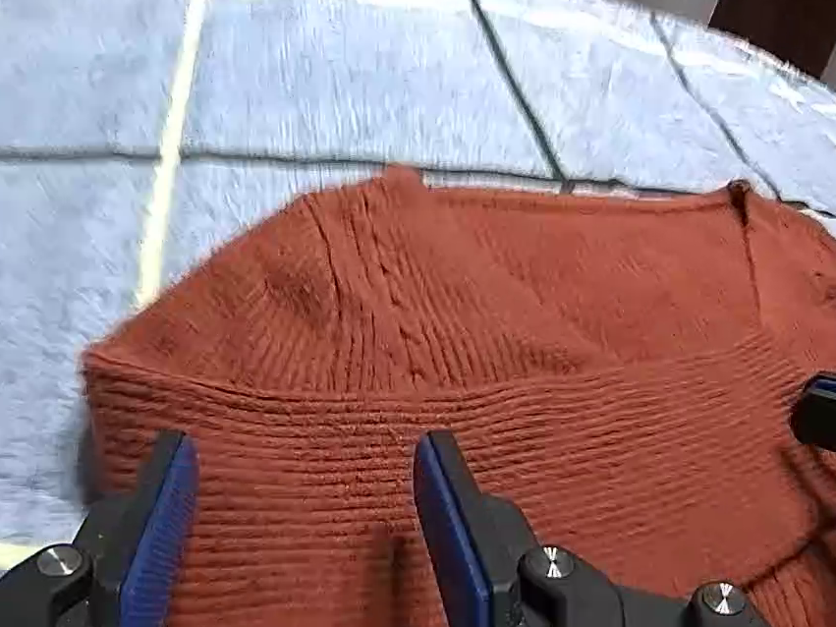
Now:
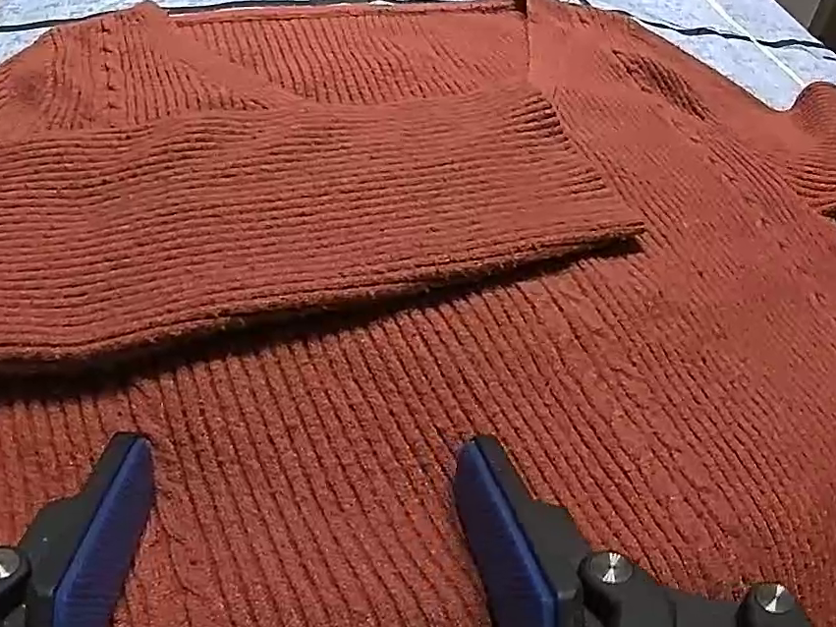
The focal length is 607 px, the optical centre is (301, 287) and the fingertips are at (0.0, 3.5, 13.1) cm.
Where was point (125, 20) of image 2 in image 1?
[386, 192]
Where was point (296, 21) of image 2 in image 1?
[557, 215]
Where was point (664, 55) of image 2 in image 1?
out of view
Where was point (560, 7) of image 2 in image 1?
[768, 208]
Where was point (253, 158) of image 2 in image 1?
[589, 450]
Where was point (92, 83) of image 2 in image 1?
[375, 293]
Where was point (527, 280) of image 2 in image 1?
[782, 571]
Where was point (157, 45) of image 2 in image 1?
[432, 240]
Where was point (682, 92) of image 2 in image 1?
out of view
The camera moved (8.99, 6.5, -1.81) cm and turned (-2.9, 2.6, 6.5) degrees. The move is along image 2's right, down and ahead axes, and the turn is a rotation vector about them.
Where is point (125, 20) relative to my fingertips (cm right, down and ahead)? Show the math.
Same point in image 1: (386, 192)
Lens distortion: too large to triangulate
Estimated depth ≈ 22.7 cm
Right of the camera ≈ -7.3 cm
Down from the camera ≈ -11.1 cm
Offset = (right, down, depth) - fingertips = (-7.3, -11.1, 22.7) - (0.0, 3.5, 13.1) = (-7.3, -14.6, 9.6) cm
Would closing now pinch that exact spot? no
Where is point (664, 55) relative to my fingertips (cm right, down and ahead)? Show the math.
Same point in image 1: out of view, so can't triangulate
Estimated depth ≈ 25.2 cm
Right of the camera ≈ 18.5 cm
Down from the camera ≈ -11.8 cm
Offset = (right, down, depth) - fingertips = (18.5, -11.8, 25.2) - (0.0, 3.5, 13.1) = (18.5, -15.3, 12.1) cm
Would closing now pinch that exact spot? no
